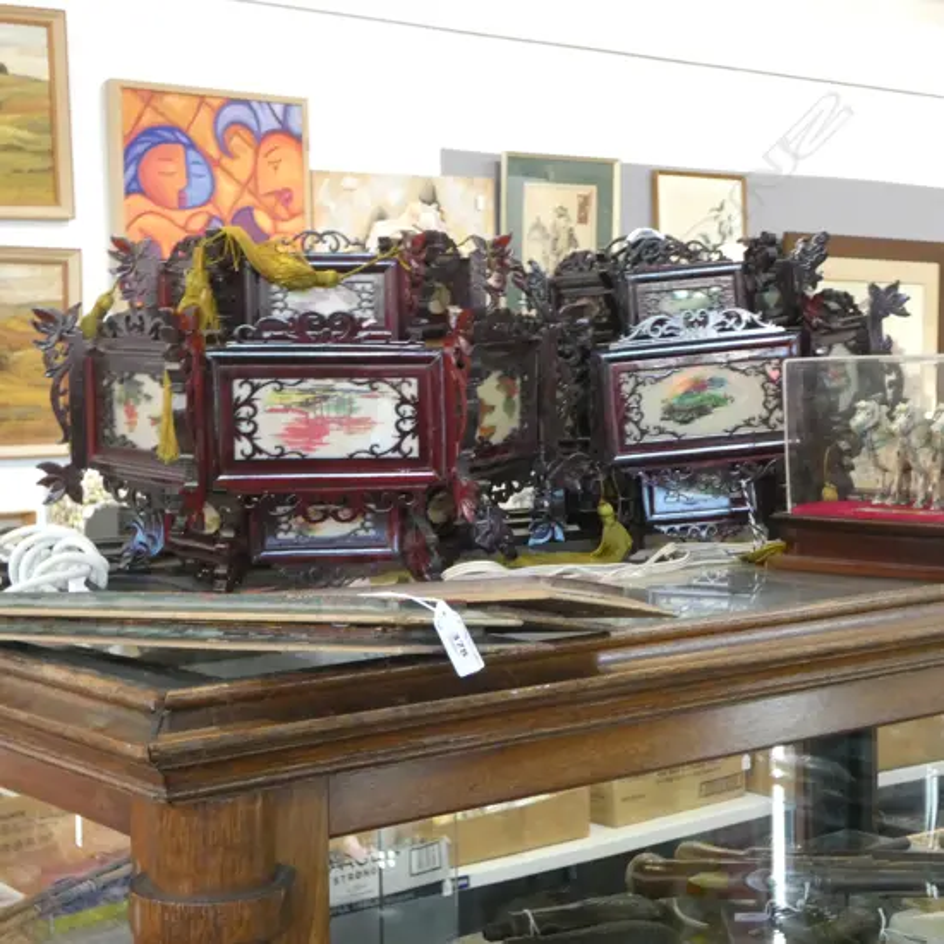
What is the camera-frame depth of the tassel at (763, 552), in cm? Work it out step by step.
Edge pixels: (743, 562), (783, 542)
True size across the view: about 3.7 cm
Apparent size = sqrt((783 - 743)^2 + (562 - 542)^2) = 45 px
Focal length: about 2000 px
Depth = focal length * true size / apparent size = 2000 * 3.7 / 45 = 164.4 cm
